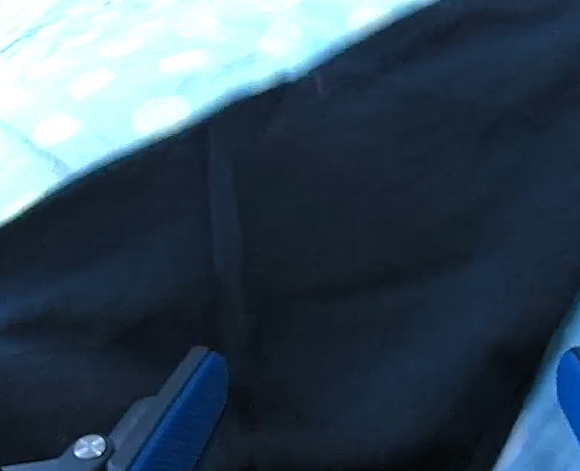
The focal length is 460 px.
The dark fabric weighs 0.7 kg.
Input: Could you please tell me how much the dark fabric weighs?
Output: The dark fabric weighs 0.7 kg.
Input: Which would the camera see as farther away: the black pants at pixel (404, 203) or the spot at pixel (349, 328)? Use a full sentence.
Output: Seen from the camera, of the black pants at pixel (404, 203) and the spot at pixel (349, 328) the further one is the black pants at pixel (404, 203).
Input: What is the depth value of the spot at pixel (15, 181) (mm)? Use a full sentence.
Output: The spot at pixel (15, 181) appears at a camera distance of 210 mm.
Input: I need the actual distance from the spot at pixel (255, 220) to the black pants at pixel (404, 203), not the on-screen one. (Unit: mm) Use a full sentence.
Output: The spot at pixel (255, 220) and the black pants at pixel (404, 203) are 55 mm apart.
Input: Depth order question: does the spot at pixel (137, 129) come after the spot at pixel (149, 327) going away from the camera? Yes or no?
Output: yes
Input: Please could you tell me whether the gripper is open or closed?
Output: The gripper is open.
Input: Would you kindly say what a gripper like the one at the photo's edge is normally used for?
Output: It is normally used for grasping and holding objects.
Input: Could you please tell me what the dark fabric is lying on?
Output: The dark fabric is lying on a light blue surface with pale spots.
